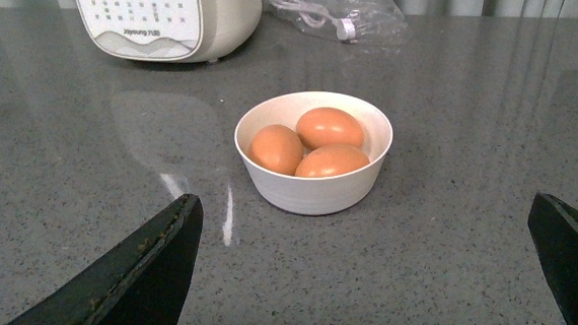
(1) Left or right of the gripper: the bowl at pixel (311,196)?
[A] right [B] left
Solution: B
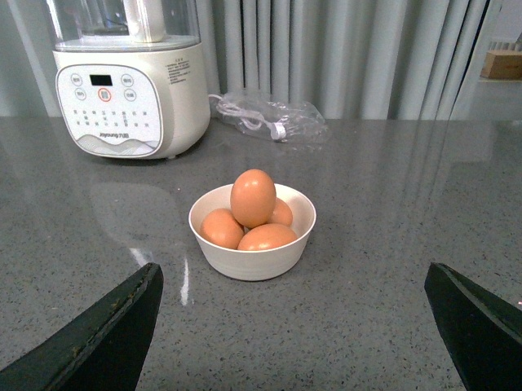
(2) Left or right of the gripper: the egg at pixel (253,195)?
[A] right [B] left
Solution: B
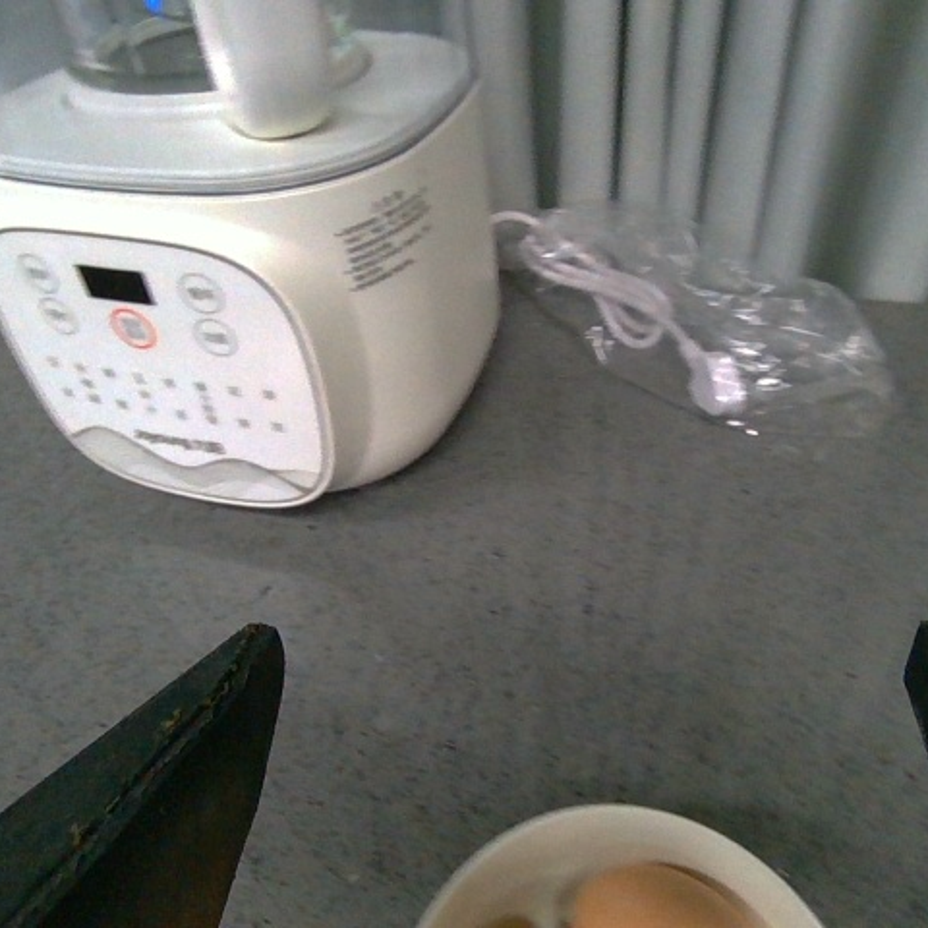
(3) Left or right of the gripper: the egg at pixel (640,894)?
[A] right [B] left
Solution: A
